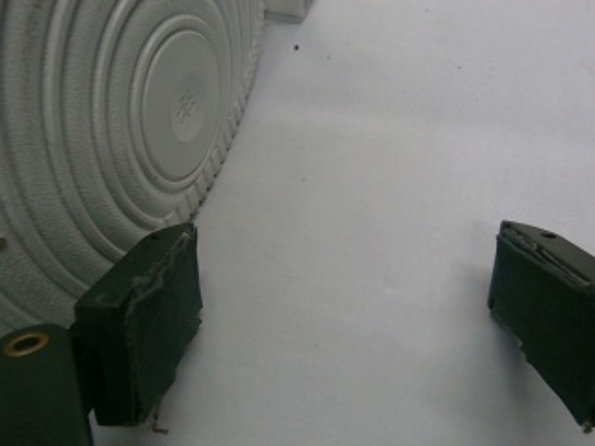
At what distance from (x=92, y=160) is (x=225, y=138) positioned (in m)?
0.054

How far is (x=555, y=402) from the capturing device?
0.283ft

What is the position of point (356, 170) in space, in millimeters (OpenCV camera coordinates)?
(19, -17, 127)

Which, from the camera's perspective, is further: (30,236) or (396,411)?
(396,411)

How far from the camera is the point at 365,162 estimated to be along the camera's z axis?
0.128m

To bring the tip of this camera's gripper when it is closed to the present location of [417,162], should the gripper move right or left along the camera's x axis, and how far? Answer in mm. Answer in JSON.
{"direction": "right", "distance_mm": 26}

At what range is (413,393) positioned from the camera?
0.094m

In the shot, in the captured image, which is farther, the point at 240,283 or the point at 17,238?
the point at 240,283

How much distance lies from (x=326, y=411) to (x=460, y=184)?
0.076 meters

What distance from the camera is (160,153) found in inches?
3.89

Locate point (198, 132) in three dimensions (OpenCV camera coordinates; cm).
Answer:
(-2.7, -2.5, 11.2)

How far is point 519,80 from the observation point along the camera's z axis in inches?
5.60

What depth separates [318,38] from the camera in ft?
0.522

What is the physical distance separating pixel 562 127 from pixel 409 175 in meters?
0.056

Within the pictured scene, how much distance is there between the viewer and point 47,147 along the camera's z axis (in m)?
0.071

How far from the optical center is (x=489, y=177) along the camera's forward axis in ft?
0.403

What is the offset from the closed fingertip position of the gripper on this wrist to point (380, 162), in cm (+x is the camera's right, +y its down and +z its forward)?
(1.4, -2.6, 1.6)

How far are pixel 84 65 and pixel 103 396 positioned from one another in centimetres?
5.7

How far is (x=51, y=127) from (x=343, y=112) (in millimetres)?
93

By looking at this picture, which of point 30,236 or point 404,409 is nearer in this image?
point 30,236

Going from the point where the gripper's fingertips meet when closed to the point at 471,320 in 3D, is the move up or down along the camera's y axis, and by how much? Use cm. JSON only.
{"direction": "down", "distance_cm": 1.9}

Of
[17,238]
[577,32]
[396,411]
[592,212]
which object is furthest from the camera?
[577,32]

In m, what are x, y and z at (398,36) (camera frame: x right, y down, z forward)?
(0.040, -0.074, 0.158)

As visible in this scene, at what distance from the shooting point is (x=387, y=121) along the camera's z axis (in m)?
0.136

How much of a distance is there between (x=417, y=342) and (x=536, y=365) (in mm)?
29

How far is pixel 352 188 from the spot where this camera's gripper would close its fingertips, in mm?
21

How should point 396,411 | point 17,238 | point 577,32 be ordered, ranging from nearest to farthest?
point 17,238
point 396,411
point 577,32
